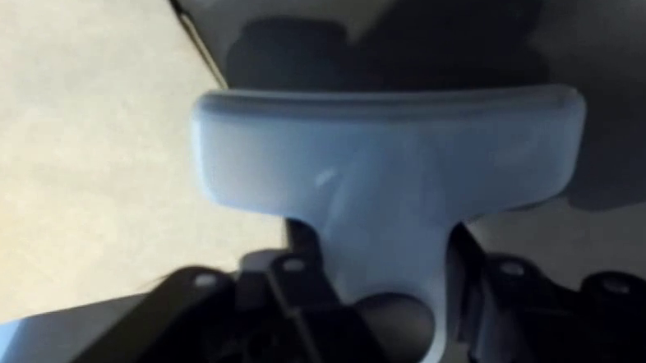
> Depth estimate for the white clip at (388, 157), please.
About 13.5 cm
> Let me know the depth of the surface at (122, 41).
About 15.2 cm
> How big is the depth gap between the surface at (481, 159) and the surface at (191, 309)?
About 3.1 cm
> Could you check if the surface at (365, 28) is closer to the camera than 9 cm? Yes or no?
No
